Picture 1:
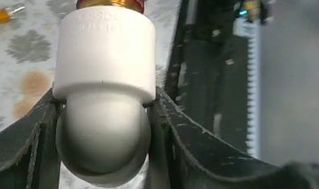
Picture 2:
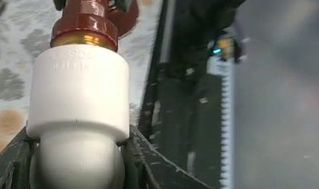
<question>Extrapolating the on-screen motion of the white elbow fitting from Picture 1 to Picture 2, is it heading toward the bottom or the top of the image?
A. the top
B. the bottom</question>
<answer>B.</answer>
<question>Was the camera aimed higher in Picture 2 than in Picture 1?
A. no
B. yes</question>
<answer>B.</answer>
